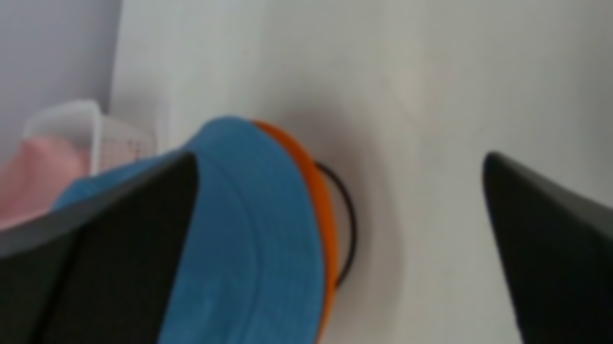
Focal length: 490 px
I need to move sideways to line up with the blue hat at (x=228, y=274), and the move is 8 cm to the left.
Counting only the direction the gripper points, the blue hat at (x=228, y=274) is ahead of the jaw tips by 4 cm.
